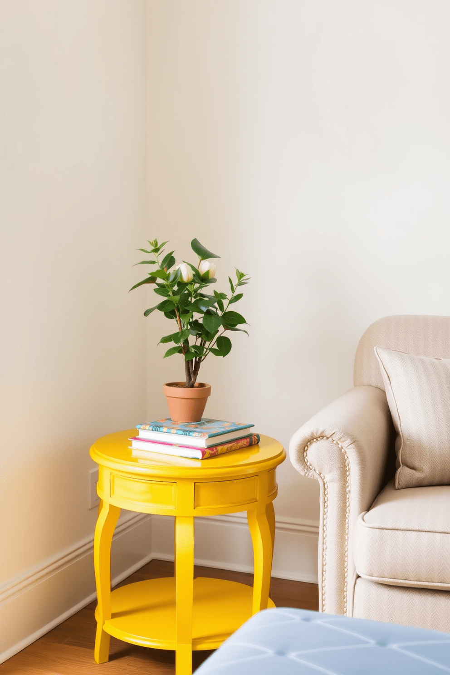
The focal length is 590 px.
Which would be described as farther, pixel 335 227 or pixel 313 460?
pixel 335 227

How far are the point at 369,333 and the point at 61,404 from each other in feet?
3.13

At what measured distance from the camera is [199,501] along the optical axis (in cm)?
137

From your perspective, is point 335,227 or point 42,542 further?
point 335,227

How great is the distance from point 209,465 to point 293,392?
0.73 m

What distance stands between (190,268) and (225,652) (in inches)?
40.6

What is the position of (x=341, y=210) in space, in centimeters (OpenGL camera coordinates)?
(39, 43, -197)

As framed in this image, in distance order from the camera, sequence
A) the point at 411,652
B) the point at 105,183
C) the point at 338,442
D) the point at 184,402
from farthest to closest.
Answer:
the point at 105,183
the point at 184,402
the point at 338,442
the point at 411,652

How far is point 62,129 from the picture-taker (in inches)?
65.7

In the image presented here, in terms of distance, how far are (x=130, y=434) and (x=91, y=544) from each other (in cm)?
41

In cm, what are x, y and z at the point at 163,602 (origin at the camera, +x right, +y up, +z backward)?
(-17, -73, -162)

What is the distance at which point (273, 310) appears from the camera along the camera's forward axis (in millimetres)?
2053

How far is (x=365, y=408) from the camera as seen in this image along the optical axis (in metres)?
1.46

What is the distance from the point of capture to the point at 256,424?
2.09 metres

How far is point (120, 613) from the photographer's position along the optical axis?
1.54 metres

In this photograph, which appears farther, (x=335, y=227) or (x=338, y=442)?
(x=335, y=227)

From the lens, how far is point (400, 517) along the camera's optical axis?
1182 millimetres

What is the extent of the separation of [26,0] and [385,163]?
1.15 meters

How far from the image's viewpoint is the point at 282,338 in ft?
6.72

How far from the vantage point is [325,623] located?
80 cm

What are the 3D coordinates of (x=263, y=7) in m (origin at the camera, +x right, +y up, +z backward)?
(0.13, 1.13, -2.01)

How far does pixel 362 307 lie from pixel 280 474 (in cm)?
64

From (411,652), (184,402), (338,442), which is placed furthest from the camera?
(184,402)
